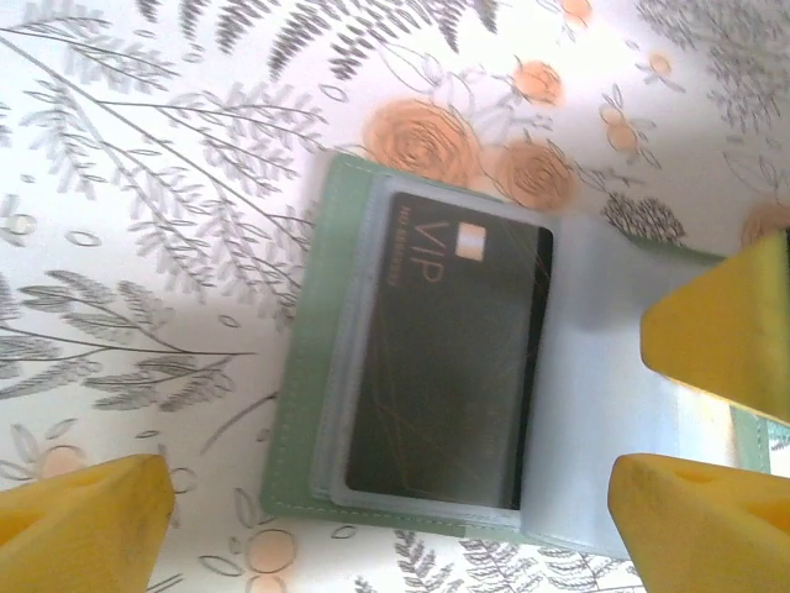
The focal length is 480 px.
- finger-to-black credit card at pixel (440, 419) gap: 4.3 centimetres
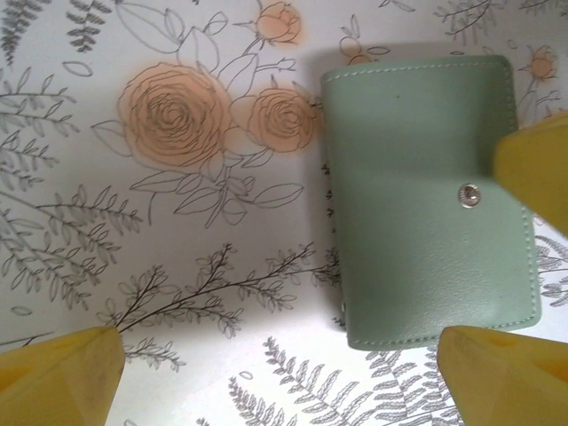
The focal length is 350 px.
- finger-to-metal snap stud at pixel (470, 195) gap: 8.7 centimetres
